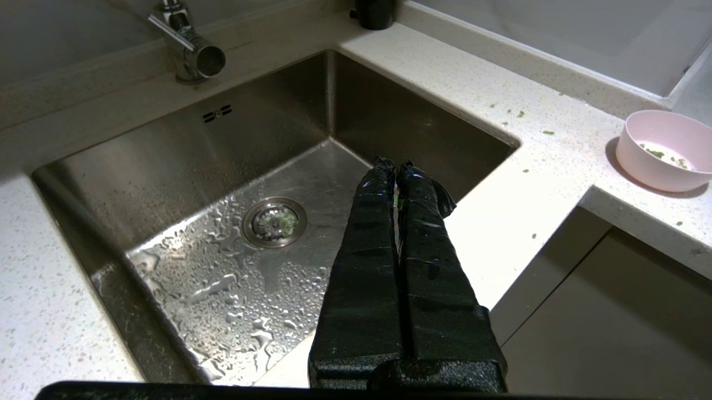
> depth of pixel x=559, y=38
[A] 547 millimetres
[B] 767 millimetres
[A] 547 millimetres
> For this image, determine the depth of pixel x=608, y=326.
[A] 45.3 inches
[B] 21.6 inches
[B] 21.6 inches
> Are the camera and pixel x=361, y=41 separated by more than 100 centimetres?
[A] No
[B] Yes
[A] No
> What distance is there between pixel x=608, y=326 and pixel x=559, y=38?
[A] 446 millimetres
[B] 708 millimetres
[A] 446 millimetres
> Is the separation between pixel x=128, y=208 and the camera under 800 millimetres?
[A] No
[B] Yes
[B] Yes
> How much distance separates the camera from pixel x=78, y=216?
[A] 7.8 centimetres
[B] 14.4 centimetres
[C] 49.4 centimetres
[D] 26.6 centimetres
[C] 49.4 centimetres
